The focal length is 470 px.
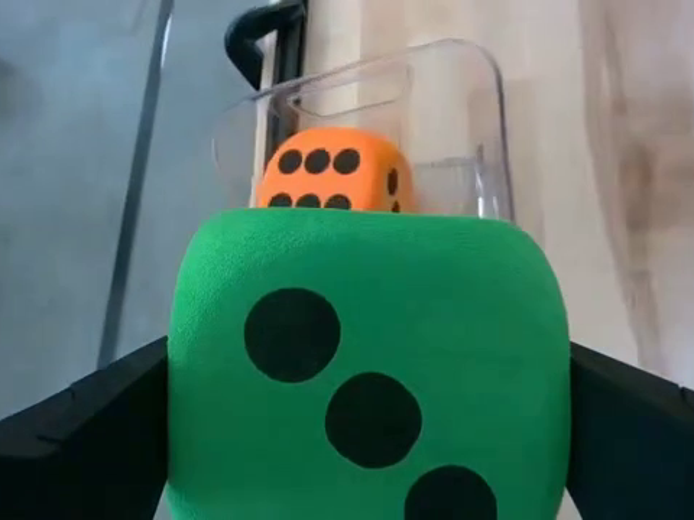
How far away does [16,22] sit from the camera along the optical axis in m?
2.429

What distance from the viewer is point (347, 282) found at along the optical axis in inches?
3.25

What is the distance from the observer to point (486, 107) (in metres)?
0.342

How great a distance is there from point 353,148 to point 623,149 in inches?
6.73

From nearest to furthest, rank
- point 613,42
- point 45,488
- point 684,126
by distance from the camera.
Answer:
point 45,488 < point 684,126 < point 613,42

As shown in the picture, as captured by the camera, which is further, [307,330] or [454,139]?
[454,139]

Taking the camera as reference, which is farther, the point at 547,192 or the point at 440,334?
the point at 547,192

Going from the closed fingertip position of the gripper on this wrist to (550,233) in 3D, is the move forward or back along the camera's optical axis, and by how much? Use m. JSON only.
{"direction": "forward", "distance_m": 0.194}

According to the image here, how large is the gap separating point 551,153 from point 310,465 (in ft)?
0.966

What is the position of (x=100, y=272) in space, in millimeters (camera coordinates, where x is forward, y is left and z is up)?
(1654, 904, -45)

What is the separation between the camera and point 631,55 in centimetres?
31.5

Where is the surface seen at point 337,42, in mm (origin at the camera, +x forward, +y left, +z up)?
(409, 9, 190)

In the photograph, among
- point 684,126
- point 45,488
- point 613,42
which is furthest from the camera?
point 613,42

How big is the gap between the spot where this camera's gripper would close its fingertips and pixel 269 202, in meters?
0.189

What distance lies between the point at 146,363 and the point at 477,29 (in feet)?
1.200

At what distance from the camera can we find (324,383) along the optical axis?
81 mm

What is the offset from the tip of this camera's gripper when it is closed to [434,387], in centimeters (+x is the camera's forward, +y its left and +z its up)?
(-2.7, -1.2, -0.2)

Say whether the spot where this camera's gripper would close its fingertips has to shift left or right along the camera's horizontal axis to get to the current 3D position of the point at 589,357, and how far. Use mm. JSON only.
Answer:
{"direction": "right", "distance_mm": 43}

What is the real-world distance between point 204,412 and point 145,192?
5.811ft

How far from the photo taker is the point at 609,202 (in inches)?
11.64

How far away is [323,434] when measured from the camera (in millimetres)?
81

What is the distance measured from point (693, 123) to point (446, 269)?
29.2 centimetres

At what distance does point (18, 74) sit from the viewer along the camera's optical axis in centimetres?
228.4

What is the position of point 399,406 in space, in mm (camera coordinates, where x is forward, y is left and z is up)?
(82, -9, -26)

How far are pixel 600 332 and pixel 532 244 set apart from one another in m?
0.222

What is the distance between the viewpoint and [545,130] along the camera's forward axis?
12.68 inches

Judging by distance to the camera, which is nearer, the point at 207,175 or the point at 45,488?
the point at 45,488
